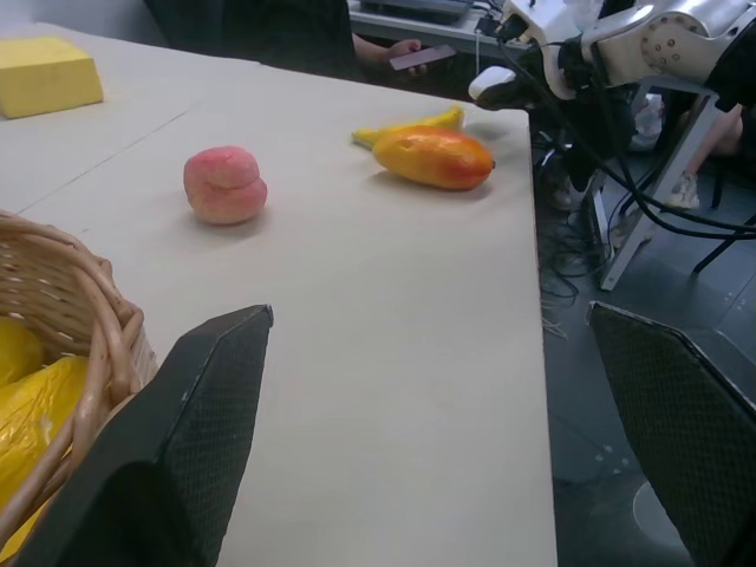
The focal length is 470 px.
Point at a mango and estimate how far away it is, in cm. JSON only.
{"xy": [447, 160], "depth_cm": 41.3}
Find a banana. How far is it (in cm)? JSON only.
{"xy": [371, 136], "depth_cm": 46.8}
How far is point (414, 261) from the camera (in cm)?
33.9
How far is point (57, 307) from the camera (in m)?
0.197
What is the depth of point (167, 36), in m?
0.893
